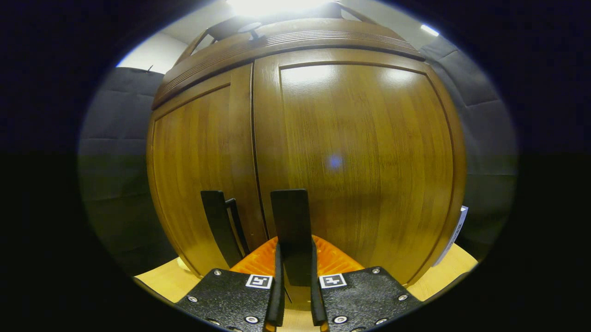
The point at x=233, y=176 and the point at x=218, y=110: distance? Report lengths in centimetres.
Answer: 10.7
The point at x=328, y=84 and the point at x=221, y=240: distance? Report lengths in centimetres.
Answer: 23.6
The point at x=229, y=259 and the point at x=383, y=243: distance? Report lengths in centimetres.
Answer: 20.4
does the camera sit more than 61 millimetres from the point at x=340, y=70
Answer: yes
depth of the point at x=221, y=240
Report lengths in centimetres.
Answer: 13.4
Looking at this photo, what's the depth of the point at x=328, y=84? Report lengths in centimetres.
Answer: 14.3
